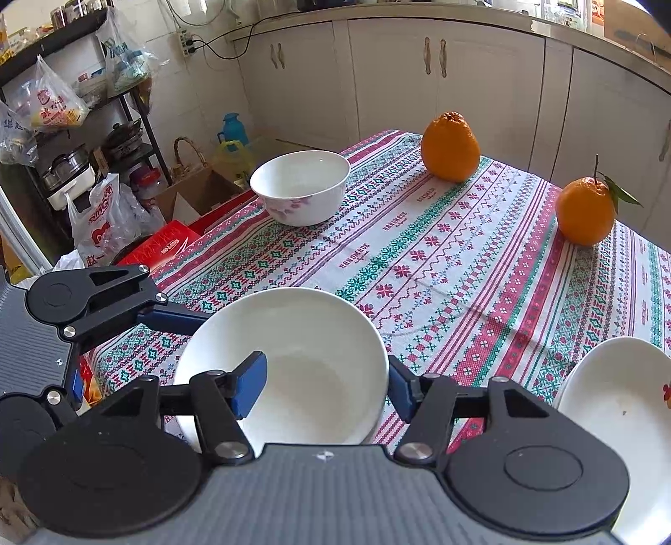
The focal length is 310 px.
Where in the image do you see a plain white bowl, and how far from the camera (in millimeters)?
[302,369], 164 millimeters

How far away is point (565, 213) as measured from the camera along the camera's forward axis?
268 mm

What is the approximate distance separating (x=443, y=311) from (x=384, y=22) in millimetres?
1116

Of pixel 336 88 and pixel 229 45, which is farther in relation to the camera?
pixel 229 45

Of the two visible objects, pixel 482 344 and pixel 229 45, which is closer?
pixel 482 344

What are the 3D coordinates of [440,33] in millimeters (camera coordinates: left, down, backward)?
(-373, -825, -707)

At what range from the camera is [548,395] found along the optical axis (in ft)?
0.604

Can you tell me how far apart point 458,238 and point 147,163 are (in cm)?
148.8

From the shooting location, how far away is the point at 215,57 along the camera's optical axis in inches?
51.36

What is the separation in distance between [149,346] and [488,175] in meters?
0.473

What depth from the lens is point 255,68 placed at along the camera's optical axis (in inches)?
54.36

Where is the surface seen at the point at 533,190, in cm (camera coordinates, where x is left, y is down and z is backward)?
(-29.0, -13.6, -34.8)

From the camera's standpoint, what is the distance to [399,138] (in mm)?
477

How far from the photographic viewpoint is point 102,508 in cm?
3.2

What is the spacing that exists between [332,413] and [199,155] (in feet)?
4.635

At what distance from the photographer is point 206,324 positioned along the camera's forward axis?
16.3 centimetres

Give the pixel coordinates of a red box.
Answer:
(164, 247)

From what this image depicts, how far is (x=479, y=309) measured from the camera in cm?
24.4

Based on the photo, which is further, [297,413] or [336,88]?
[336,88]
